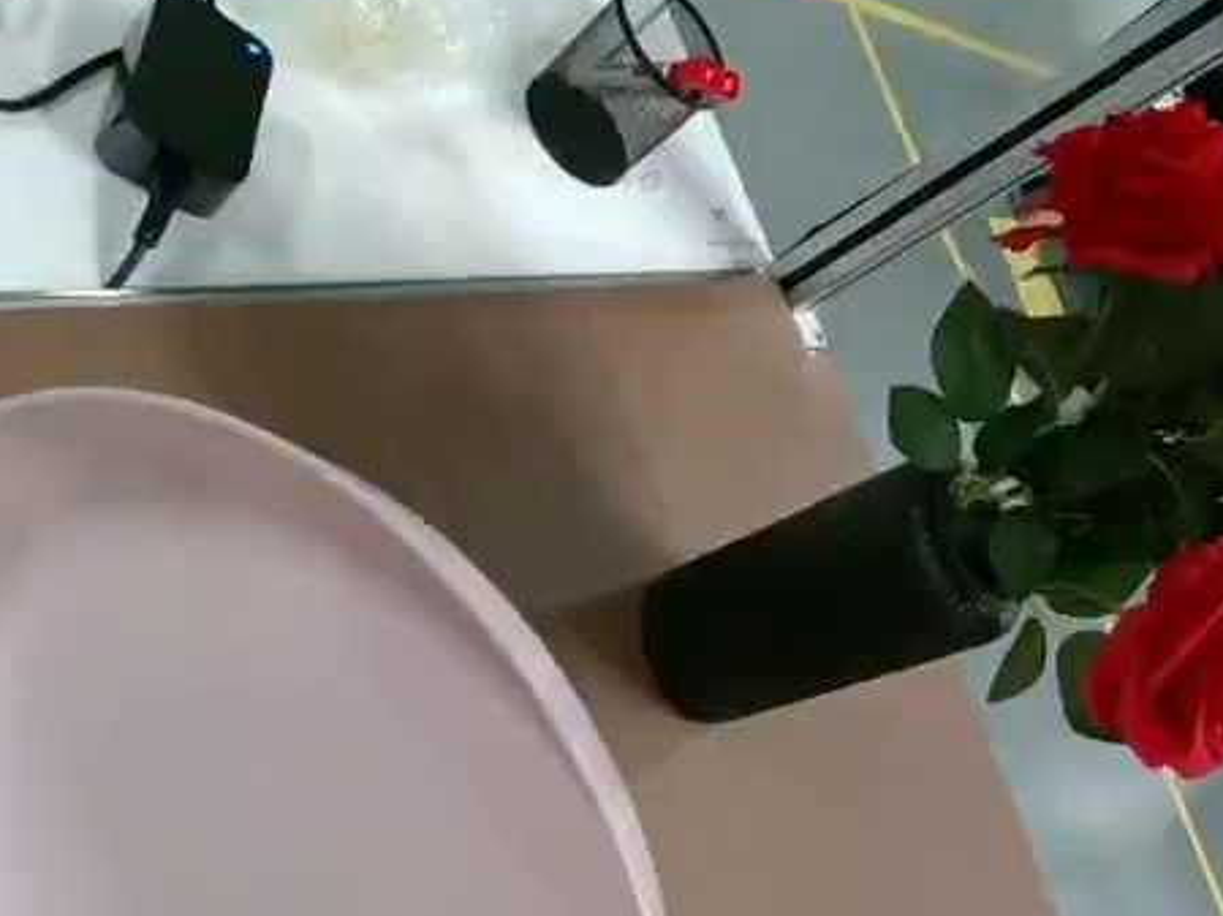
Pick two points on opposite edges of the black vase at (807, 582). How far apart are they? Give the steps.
Real span ≈ 8.9 cm
Opposite edges: (780, 522), (853, 683)
Apparent span = √((853 - 780)² + (683 - 522)²) = 177 px
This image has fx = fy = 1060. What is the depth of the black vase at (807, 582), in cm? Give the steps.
Depth = focal length × real span / apparent span = 1060 × 8.9 / 177 = 53.3 cm
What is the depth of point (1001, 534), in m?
0.48
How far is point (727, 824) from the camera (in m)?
0.60
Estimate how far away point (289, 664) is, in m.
0.18
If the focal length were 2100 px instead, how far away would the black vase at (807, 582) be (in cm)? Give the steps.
Depth = focal length × real span / apparent span = 2100 × 8.9 / 177 = 105.6 cm
